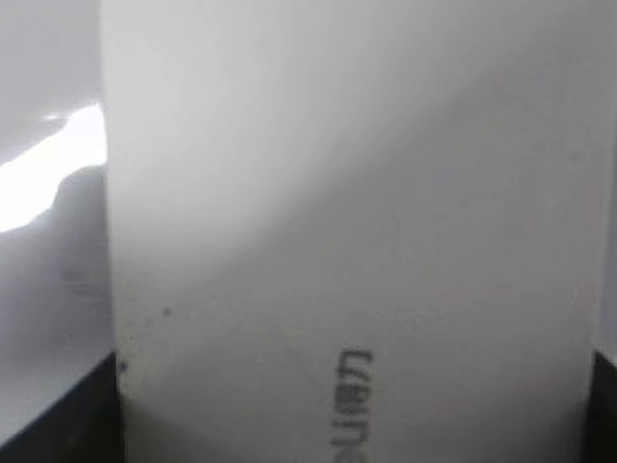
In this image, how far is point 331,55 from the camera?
0.084m

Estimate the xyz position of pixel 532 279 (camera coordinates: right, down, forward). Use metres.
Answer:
(0.027, 0.006, 0.089)

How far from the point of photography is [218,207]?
0.291 feet

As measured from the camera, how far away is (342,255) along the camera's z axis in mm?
88

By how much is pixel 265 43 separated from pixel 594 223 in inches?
1.75

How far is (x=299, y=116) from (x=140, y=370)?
0.127 feet

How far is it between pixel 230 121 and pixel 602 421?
5.8 centimetres

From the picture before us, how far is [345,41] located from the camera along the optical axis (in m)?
0.083

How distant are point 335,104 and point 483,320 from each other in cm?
3.2

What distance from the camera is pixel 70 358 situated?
14.2 cm

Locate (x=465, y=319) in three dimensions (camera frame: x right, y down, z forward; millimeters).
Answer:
(19, 11, 90)

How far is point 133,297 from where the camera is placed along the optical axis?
94mm

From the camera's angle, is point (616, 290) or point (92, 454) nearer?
point (92, 454)

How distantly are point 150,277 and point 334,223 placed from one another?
0.024 metres

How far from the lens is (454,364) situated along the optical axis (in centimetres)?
9.1

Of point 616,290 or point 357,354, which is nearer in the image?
point 357,354

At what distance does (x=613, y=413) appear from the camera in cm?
9.0

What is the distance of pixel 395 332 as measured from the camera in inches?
3.54

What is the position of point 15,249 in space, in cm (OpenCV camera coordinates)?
(-5.1, 0.3, 13.6)
